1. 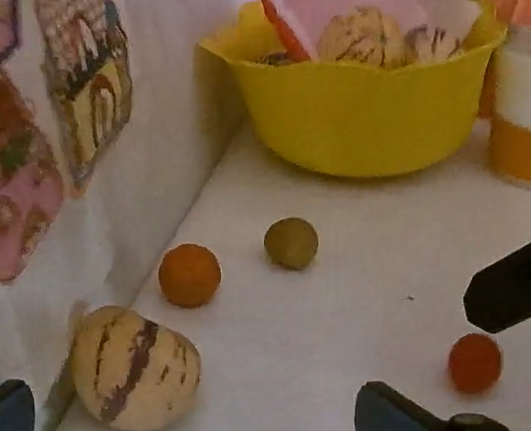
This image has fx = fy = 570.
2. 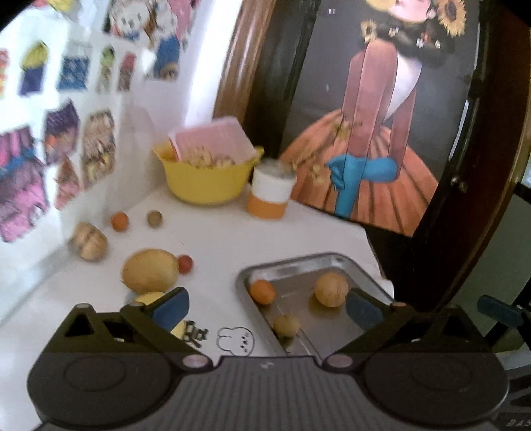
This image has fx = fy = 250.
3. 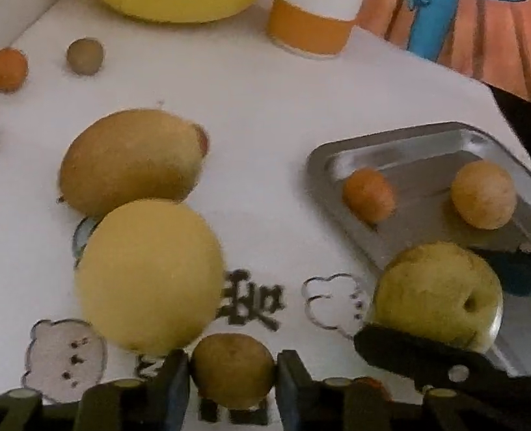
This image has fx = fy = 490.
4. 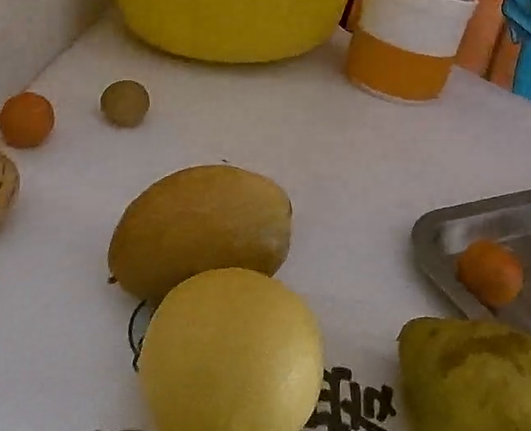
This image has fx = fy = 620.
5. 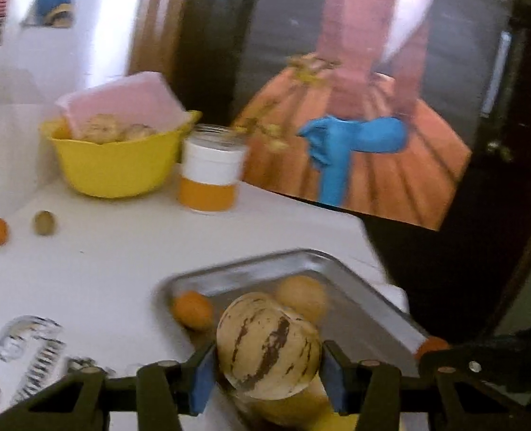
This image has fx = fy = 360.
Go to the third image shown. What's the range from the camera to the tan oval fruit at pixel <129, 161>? About 197 millimetres from the camera.
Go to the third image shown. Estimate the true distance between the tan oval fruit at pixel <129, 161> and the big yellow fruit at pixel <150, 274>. It's about 63 millimetres.
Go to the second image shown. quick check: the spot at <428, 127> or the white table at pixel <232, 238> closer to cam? It's the white table at pixel <232, 238>.
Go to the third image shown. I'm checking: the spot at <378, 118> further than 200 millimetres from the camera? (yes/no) yes
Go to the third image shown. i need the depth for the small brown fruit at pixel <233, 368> I'd estimate 131 millimetres.
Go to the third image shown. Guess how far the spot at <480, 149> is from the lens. I'd estimate 374 millimetres.
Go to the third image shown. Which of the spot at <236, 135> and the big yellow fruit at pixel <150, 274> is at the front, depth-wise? The closer one is the big yellow fruit at pixel <150, 274>.
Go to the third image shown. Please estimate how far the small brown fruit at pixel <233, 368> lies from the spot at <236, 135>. About 204 millimetres.
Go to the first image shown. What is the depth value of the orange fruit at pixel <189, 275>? The camera is 264 millimetres from the orange fruit at pixel <189, 275>.
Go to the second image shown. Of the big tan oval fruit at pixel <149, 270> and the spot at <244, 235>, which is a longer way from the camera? The spot at <244, 235> is more distant.
